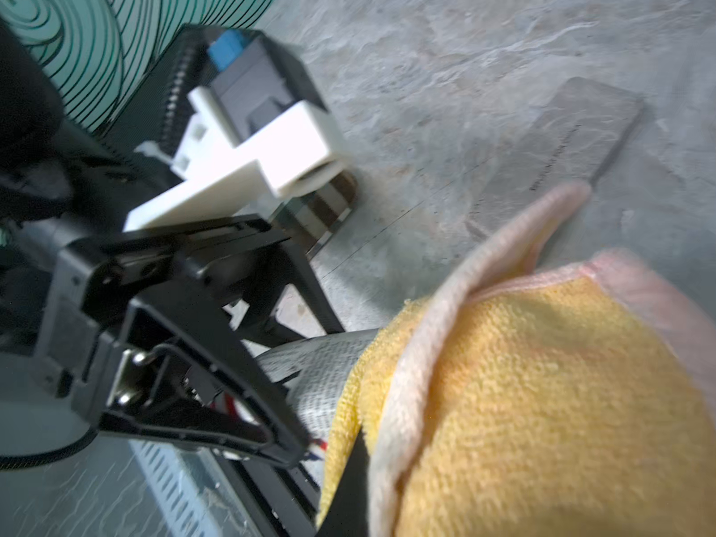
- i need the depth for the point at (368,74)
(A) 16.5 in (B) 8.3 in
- (A)
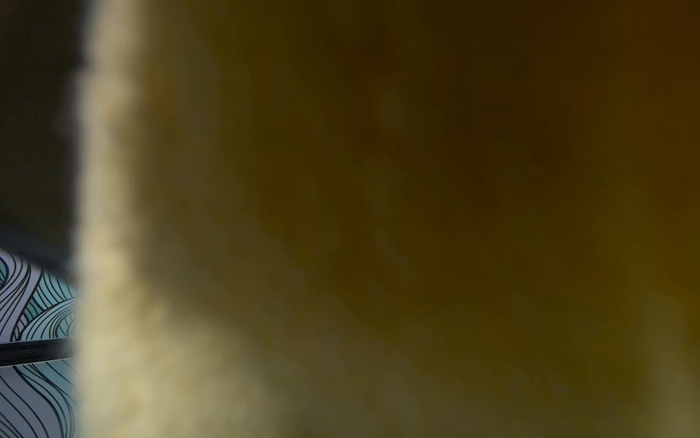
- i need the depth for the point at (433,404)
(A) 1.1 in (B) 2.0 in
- (B)
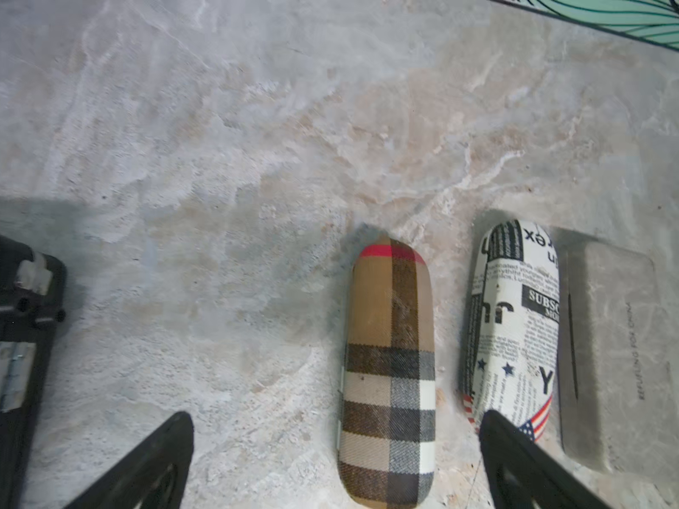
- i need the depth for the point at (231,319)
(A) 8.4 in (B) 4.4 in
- (A)
